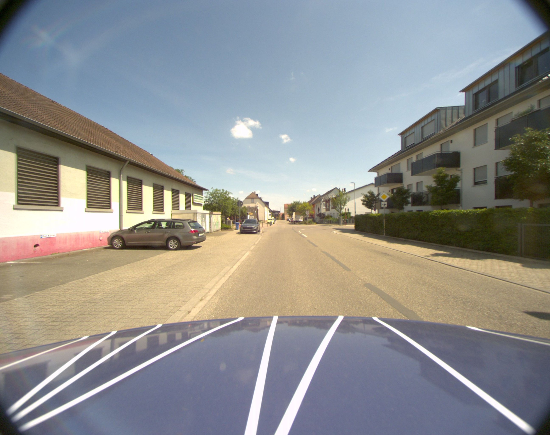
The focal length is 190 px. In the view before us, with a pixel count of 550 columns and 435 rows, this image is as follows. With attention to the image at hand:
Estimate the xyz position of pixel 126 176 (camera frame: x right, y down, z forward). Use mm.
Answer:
(-8964, -2568, 11605)

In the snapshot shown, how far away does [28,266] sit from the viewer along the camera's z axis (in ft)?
21.3

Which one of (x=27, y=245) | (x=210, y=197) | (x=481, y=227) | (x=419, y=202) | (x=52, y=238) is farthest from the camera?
(x=210, y=197)

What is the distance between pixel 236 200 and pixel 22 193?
3397 cm

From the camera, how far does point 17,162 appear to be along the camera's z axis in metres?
6.81

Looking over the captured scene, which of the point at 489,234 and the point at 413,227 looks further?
the point at 413,227

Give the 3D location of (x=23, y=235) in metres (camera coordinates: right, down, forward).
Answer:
(-9.09, 0.57, 6.96)

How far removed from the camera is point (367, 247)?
10.4 m

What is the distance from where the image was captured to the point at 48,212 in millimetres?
7669

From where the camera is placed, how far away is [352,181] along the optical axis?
25869 mm

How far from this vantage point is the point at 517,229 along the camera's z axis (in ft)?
23.5

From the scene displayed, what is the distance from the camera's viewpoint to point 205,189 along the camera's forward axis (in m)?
22.1

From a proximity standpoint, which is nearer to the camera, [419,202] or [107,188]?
[107,188]

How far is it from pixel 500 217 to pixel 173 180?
64.6ft

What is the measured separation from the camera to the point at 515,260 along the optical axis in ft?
22.7

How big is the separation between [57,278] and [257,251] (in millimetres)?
6901

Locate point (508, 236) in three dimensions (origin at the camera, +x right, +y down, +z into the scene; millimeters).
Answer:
(8989, 653, 7465)

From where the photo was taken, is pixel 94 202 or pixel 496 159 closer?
pixel 94 202

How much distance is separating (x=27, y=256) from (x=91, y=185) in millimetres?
3919

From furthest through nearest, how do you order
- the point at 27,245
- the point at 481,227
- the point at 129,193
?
1. the point at 129,193
2. the point at 481,227
3. the point at 27,245

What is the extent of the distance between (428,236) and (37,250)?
723 inches

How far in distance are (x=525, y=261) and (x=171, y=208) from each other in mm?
20094

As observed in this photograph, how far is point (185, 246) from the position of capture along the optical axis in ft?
29.4
